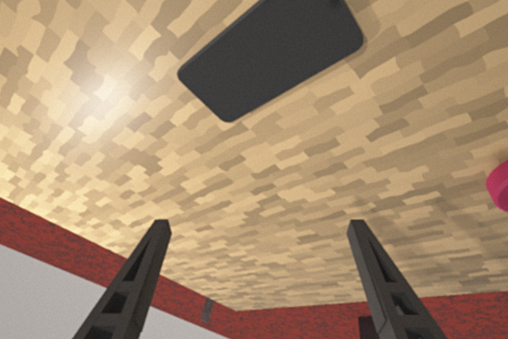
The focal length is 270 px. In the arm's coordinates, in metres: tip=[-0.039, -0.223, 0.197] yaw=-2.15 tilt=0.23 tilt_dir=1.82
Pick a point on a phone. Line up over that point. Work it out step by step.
Phone: pixel (274, 44)
Going straight down, the gripper lands at: (287, 61)
Offset right in the image ≈ -0.011 m
Offset up in the image ≈ 0.013 m
Image right, in the arm's axes = (cos(yaw), sin(yaw)) = (cos(-2.15), sin(-2.15)) = (-0.547, -0.837)
Image up, in the arm's axes = (-sin(yaw), cos(yaw)) = (0.837, -0.547)
Move = offset right · image right + offset up · image up = -0.011 · (-0.547, -0.837) + 0.013 · (0.837, -0.547) = (0.017, 0.002) m
Goal = tip + move = (-0.039, -0.223) + (0.017, 0.002) = (-0.022, -0.221) m
Distance to move = √(0.017² + 0.002²) = 0.017 m
Lined up before the move (within 0.02 m)? 0.017 < 0.02, so yes
